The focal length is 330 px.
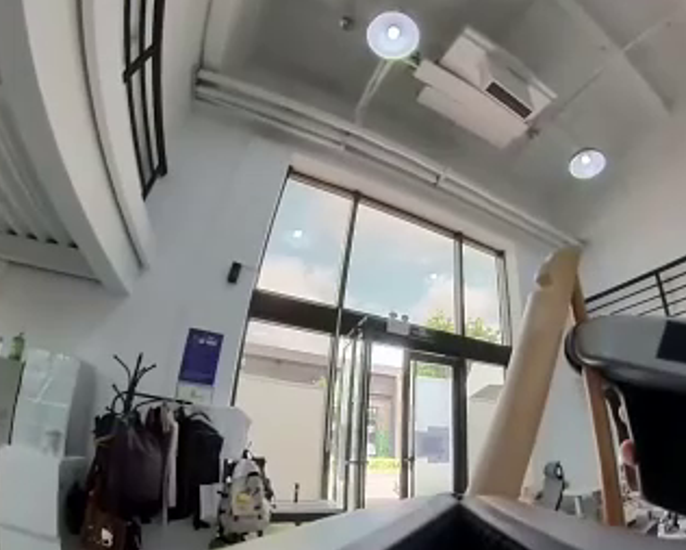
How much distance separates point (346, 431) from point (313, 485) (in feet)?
2.325

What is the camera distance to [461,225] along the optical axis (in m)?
4.869

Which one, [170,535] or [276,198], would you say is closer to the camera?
[170,535]

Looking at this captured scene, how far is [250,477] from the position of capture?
2288 millimetres

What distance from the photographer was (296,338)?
3.514 metres

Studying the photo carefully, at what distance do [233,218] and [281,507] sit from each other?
109.60 inches

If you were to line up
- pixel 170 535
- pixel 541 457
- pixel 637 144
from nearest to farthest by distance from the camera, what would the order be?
pixel 170 535 < pixel 541 457 < pixel 637 144

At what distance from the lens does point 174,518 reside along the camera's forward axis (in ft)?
6.494

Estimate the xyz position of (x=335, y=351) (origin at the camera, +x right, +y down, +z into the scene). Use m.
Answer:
(-0.099, 0.800, 3.502)

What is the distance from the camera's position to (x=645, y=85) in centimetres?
331.3

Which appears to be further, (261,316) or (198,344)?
(261,316)

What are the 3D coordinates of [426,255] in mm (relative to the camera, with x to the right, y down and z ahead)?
(1163, -298, 4609)

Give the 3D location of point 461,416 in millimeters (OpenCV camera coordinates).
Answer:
(1386, 1729, 3579)

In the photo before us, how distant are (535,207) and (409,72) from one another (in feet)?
10.369

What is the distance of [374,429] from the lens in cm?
327.6

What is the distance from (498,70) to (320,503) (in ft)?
16.030

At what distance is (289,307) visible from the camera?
3.577 meters

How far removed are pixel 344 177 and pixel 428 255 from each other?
5.176 ft

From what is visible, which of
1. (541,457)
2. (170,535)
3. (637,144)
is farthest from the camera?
(637,144)

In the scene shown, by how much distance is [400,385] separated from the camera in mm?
3595

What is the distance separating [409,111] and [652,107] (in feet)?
12.674

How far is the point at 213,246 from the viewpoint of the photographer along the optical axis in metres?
3.364

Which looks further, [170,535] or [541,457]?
[541,457]
